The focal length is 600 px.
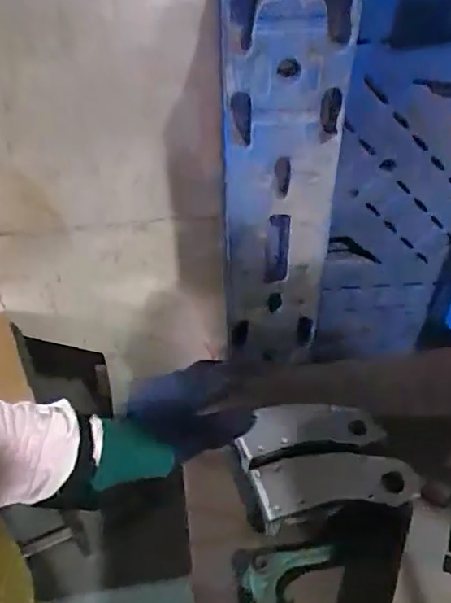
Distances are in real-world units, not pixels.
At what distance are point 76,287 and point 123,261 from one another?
10.3 centimetres

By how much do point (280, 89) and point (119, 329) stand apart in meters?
0.628

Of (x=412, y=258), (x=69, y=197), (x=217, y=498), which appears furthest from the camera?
(x=412, y=258)

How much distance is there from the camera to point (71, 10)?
77.7 centimetres

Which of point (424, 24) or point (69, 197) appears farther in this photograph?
point (69, 197)

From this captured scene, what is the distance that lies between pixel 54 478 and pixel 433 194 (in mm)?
737

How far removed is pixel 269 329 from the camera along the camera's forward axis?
3.271 feet

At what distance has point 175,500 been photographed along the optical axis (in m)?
1.368

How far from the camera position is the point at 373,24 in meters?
0.772

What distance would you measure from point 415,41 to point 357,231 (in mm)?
311

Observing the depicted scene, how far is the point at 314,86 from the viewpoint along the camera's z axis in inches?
26.99

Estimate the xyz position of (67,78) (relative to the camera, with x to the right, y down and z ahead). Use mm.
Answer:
(-219, -308, 836)

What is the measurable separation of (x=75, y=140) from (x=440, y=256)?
65.1cm

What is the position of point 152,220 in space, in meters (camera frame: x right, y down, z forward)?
(-0.125, -0.138, 1.024)

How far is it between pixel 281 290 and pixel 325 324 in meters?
0.251

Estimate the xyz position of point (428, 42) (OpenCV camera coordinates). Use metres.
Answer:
(0.266, -0.338, 0.787)

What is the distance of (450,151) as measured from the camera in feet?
2.939

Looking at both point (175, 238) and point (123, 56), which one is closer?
point (123, 56)

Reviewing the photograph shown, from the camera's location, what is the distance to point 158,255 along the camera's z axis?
1.055 m

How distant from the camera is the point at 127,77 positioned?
0.845 m

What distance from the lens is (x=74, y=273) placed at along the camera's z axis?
1.041 meters

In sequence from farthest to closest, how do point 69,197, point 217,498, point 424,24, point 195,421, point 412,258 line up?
point 412,258 > point 69,197 > point 424,24 > point 217,498 > point 195,421

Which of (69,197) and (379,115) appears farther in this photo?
(69,197)
